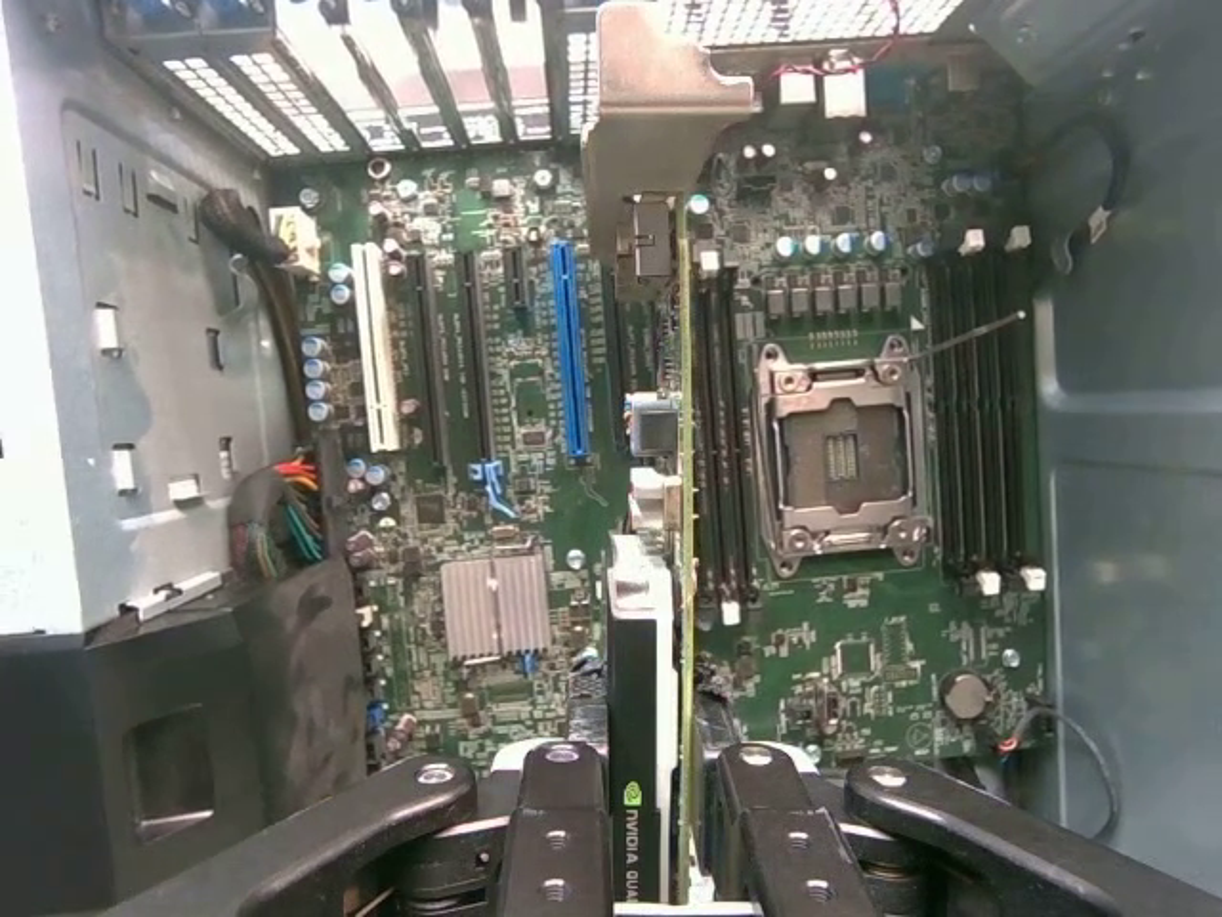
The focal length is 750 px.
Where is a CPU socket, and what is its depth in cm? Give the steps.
Position in the image: (837, 425)
Edge pixels: (835, 361), (846, 550)
Apparent size = sqrt((846 - 835)^2 + (550 - 361)^2) = 189 px
Real size ≈ 8.4 cm
Depth = focal length * real size / apparent size = 750 * 8.4 / 189 = 33.3 cm
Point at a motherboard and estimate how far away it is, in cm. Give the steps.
Position in the image: (485, 381)
Edge pixels: (344, 449), (1032, 403)
Apparent size = sqrt((1032 - 344)^2 + (449 - 403)^2) = 690 px
Real size ≈ 30.5 cm
Depth = focal length * real size / apparent size = 750 * 30.5 / 690 = 33.2 cm
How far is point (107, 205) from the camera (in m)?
0.209
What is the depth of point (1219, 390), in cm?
24.4
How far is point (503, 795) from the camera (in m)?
0.102
